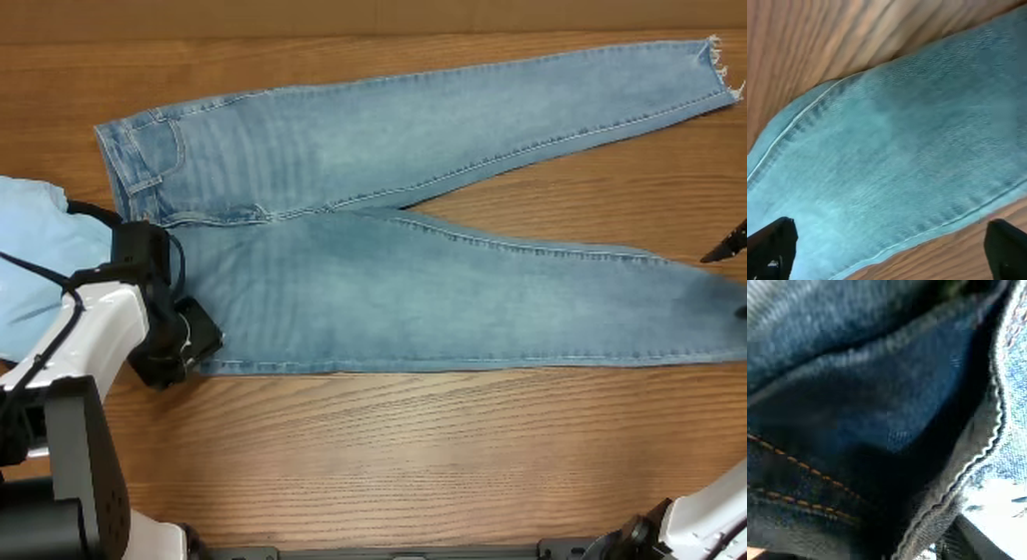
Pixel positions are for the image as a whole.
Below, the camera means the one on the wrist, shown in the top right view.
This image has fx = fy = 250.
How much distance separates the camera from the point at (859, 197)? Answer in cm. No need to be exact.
22 cm, roughly.

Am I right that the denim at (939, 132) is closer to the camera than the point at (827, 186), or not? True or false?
true

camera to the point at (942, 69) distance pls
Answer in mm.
It's 133 mm away.

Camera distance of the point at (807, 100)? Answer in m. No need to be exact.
Its depth is about 0.17 m.

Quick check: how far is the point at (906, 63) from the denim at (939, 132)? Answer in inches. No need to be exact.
I'd say 2 in.

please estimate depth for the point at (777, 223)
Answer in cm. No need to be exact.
8 cm.

